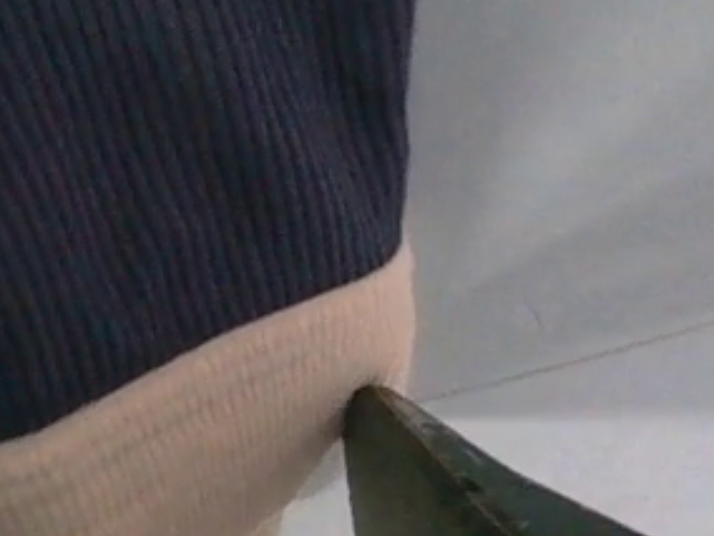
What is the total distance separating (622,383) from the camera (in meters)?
0.163

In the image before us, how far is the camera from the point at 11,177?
10.8cm

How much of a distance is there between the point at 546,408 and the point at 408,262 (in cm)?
3.6

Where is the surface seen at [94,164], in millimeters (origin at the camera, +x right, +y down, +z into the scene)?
(-28, -11, 112)

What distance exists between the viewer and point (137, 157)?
11.4 cm

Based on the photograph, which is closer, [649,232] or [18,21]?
[18,21]

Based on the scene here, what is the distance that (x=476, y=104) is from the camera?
0.470 ft

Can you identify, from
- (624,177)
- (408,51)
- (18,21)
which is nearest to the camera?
(18,21)

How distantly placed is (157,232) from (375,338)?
0.034m

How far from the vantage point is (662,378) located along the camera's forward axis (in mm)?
163

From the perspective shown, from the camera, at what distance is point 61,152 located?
0.110 m

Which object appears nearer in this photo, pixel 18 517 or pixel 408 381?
pixel 18 517

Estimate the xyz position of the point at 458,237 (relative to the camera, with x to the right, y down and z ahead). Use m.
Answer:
(0.013, -0.004, 0.150)

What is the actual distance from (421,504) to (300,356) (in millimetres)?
25

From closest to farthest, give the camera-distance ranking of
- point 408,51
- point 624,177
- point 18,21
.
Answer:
point 18,21, point 408,51, point 624,177

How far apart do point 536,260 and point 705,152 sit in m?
0.024

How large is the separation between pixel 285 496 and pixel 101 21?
0.067m

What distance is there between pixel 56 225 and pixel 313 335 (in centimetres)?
3.6

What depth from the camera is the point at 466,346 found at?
0.157 meters

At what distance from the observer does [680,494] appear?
17.1 centimetres

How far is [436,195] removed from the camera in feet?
0.484

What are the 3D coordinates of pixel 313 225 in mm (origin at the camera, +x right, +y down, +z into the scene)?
(-6, -5, 126)
